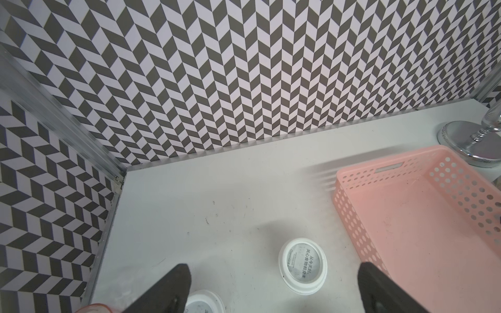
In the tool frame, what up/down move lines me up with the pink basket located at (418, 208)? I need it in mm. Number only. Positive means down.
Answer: 158
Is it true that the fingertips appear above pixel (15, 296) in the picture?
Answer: yes
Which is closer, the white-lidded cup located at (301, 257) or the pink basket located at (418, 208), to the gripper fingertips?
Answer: white-lidded cup
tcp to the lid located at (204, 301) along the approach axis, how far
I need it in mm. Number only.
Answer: 66
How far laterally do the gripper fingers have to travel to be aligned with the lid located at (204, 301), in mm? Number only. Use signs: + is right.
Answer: -78
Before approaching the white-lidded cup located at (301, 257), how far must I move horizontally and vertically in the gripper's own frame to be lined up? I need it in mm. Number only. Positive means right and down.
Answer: 57, 148
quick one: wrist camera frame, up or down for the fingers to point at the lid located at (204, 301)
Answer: down
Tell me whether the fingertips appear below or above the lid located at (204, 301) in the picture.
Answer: above
